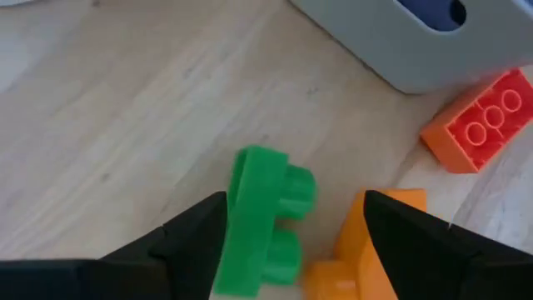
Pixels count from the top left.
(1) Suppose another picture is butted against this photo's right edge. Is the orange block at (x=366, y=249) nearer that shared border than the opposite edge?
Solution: yes
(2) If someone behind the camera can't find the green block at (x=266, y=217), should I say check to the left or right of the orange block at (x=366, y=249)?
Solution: left
